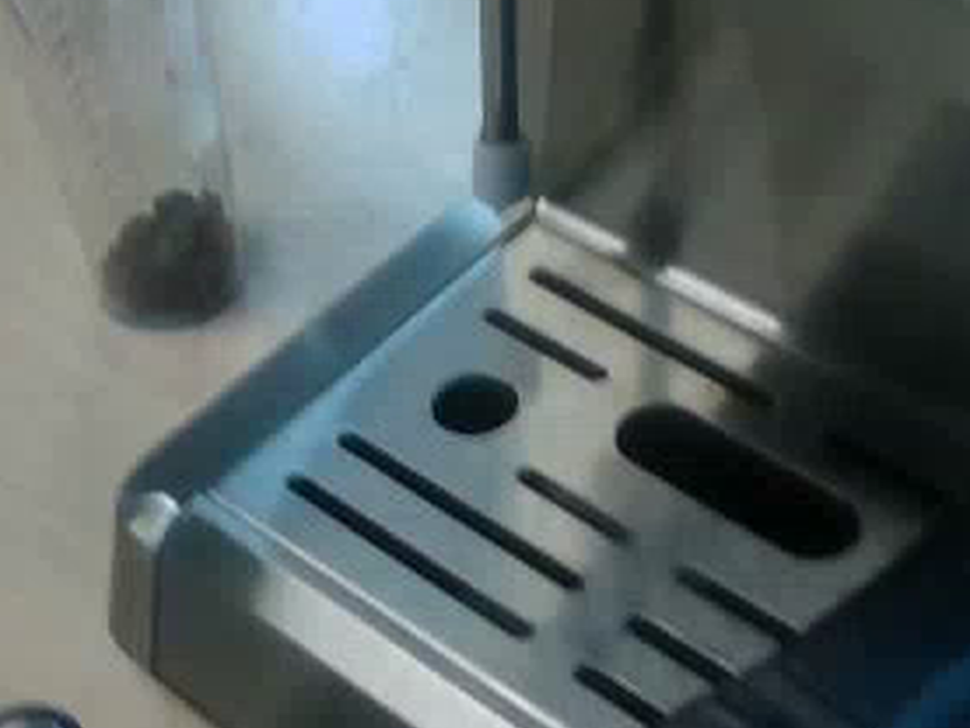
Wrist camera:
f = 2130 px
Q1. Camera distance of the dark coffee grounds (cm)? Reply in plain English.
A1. I'd estimate 54.9 centimetres.

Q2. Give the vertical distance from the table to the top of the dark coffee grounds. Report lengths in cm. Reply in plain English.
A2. It reaches 3.8 centimetres.

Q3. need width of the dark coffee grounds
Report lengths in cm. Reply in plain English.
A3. Best guess: 3.5 centimetres.

